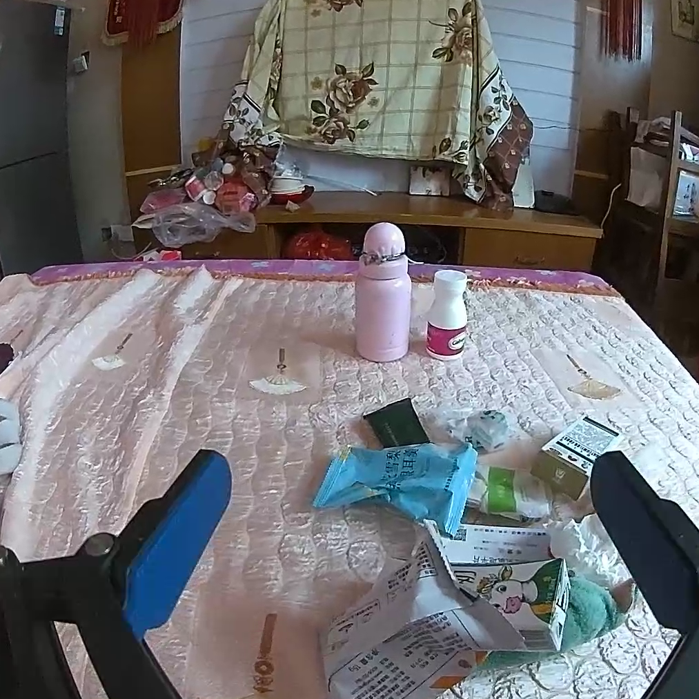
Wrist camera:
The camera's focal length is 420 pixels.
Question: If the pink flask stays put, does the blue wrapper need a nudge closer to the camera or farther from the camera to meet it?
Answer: farther

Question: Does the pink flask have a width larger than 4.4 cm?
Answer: Yes

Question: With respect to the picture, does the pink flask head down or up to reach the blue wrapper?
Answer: down

